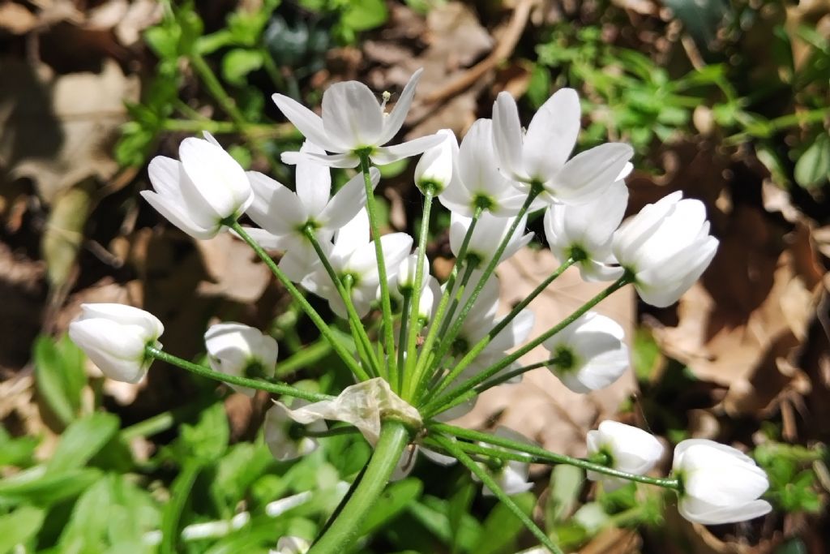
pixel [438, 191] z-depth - 14.2 cm
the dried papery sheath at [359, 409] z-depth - 12.5 cm
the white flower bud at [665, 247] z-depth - 13.1 cm
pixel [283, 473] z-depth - 19.1 cm
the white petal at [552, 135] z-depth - 12.5 cm
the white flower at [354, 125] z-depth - 12.9 cm
